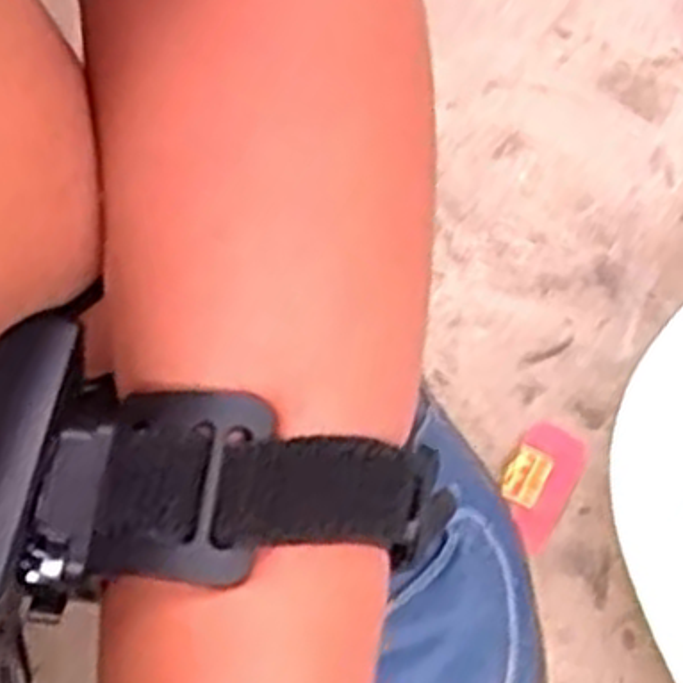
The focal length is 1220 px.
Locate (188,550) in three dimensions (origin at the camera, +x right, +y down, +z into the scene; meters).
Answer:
(-0.027, 0.038, 0.232)

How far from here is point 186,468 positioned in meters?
0.238

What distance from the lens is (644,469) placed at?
0.425 meters

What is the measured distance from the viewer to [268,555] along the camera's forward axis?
23.4 centimetres

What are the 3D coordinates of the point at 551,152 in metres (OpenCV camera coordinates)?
(0.091, -0.082, 0.516)

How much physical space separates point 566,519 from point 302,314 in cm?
25.2

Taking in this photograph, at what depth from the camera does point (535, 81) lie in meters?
0.525

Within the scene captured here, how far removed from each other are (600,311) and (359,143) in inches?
10.46

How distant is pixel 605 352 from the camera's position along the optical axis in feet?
1.596

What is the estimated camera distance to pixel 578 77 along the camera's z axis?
525 millimetres

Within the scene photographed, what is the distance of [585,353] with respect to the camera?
1.601 ft

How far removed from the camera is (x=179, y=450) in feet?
0.787

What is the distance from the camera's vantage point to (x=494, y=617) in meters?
0.413

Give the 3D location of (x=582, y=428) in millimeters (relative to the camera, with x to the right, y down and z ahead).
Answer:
(95, 34, 479)

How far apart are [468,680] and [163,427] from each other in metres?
0.209
